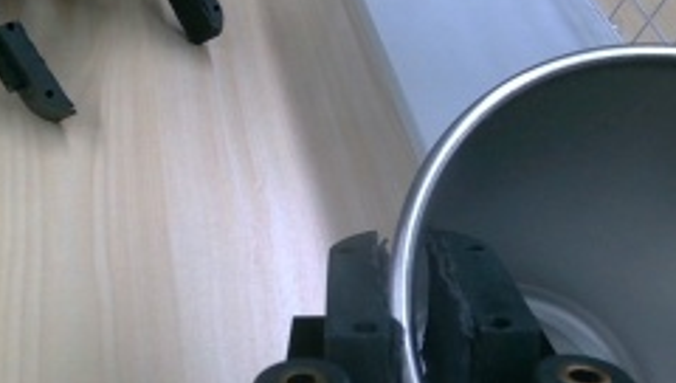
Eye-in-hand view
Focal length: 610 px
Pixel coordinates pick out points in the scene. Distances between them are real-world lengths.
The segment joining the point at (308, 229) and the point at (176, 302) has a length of six centimetres.
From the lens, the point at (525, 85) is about twelve centimetres away.
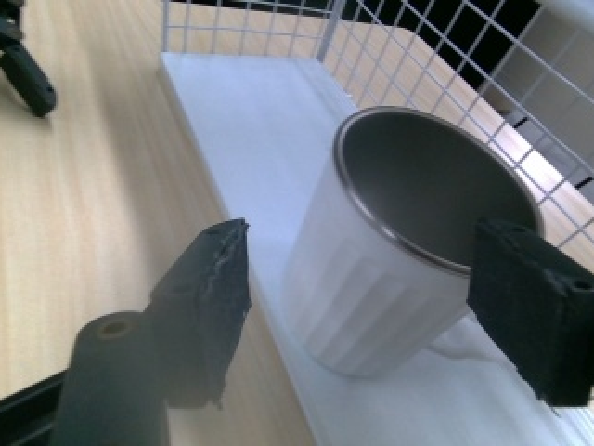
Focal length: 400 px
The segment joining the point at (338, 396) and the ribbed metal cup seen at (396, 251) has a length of nine centimetres.
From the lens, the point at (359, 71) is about forty-three centimetres away.
